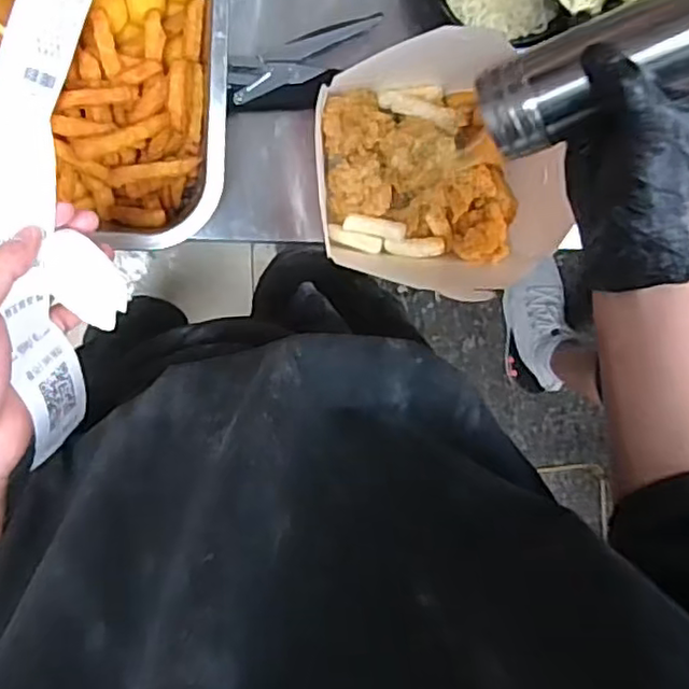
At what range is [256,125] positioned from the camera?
0.586 m

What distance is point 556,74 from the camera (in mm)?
418

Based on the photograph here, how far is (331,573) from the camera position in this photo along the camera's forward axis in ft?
0.955

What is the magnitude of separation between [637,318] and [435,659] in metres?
0.257

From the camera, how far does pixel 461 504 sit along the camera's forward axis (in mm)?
335

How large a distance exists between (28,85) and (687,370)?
0.474 metres

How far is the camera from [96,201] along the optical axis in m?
0.555

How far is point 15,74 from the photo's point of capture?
18.40 inches

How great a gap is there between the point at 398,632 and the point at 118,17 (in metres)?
0.485

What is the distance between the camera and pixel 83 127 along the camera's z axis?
497 mm

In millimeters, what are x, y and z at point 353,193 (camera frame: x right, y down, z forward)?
(3, -133, 584)

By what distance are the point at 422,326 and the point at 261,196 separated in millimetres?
918

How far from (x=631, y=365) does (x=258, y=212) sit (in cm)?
32.8

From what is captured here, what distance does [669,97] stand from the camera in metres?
0.406

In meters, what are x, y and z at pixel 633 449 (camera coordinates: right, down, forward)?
(0.159, 0.055, 0.432)

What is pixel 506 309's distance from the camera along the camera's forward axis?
59.88 inches

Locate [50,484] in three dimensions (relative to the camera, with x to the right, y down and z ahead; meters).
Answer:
(-0.165, 0.075, 0.372)
